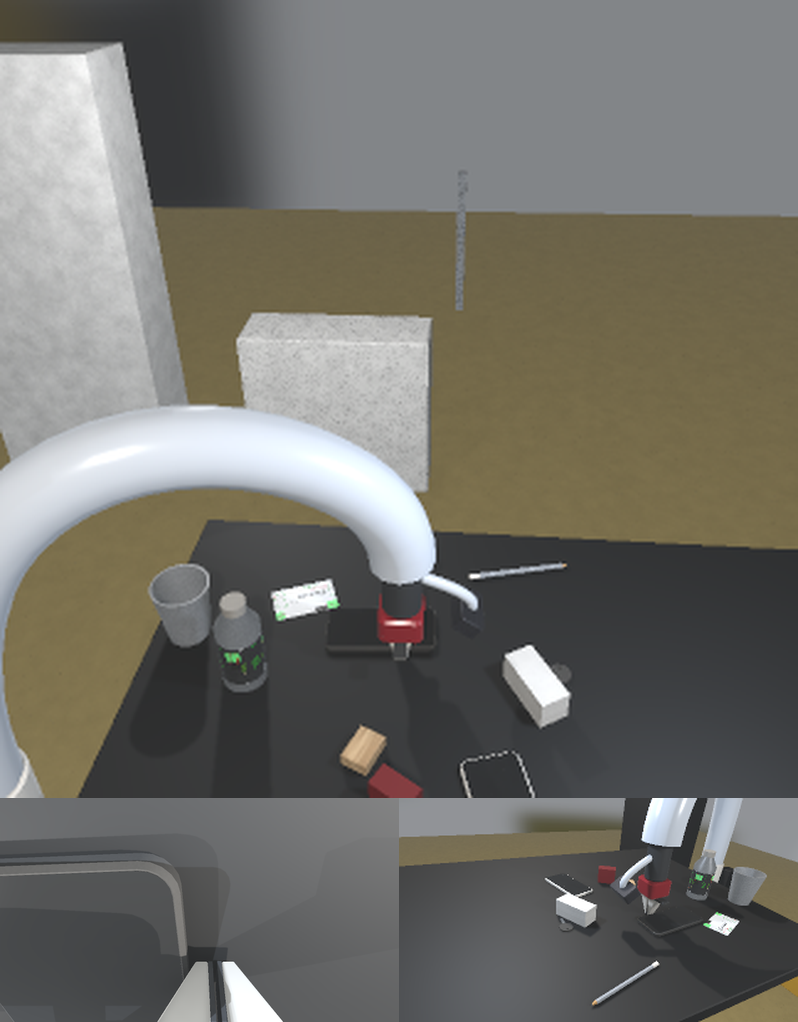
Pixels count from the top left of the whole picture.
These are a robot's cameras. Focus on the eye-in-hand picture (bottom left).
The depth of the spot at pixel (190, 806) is 6.7 cm.
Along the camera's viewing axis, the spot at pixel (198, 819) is 6.9 cm out.
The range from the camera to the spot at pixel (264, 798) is 6.6 cm.
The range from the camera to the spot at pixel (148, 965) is 8.7 cm.
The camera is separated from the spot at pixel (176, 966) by 8.7 cm.
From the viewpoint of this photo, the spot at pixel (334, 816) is 6.8 cm away.
